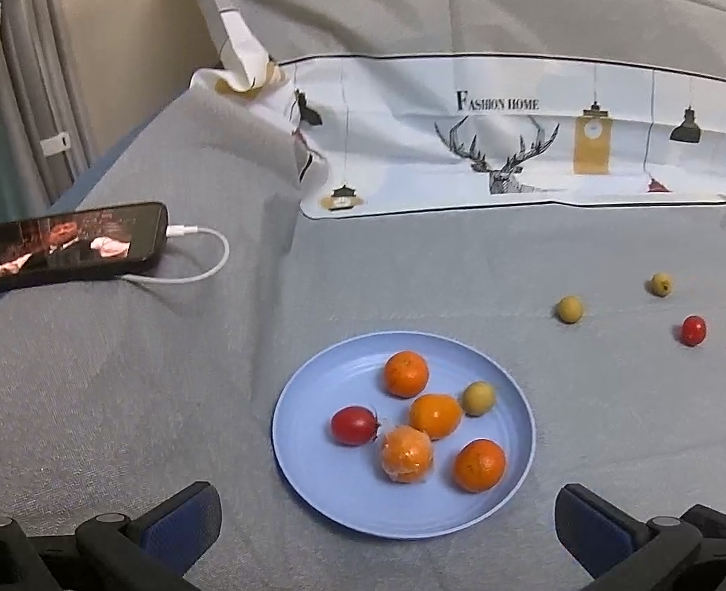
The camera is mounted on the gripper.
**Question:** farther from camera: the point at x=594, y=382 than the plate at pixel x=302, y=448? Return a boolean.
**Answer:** true

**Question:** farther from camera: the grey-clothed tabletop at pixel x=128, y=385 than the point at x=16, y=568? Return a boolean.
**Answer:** true

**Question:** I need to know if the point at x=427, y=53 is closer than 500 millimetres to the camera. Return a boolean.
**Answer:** false

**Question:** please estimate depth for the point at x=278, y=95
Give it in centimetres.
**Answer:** About 63.6 centimetres.

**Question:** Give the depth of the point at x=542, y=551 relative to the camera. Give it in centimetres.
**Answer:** 31.2 centimetres, roughly.

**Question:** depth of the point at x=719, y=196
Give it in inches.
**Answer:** About 25.4 inches.

